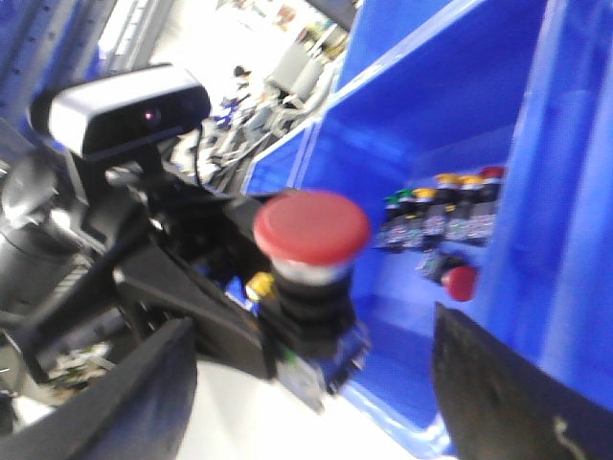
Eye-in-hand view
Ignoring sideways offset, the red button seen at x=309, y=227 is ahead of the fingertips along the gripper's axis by 1.5 inches.
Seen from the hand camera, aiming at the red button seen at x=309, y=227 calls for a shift up.
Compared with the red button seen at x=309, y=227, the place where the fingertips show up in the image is lower.
